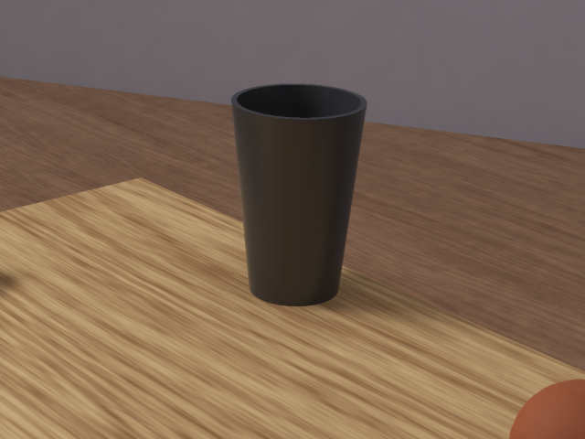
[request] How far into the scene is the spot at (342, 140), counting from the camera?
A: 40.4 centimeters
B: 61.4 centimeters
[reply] B: 61.4 centimeters
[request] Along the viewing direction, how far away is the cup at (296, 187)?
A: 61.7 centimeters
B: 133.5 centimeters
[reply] A: 61.7 centimeters
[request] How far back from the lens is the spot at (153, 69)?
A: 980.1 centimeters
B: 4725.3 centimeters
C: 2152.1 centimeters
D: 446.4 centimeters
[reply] D: 446.4 centimeters
